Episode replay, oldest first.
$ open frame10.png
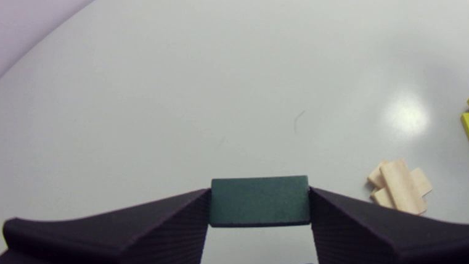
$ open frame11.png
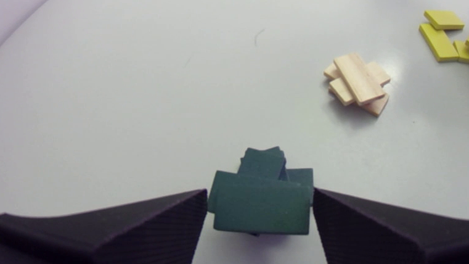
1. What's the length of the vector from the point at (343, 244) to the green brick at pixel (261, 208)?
4.8 cm
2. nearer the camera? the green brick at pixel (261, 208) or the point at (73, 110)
the green brick at pixel (261, 208)
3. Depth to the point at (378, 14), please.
21.3 cm
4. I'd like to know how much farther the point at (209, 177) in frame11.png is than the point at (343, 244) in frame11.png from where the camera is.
8.8 cm
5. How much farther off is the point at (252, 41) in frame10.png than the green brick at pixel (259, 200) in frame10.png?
15.3 cm
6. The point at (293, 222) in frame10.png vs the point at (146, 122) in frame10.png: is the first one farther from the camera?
nope
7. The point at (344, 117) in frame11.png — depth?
17.3 cm
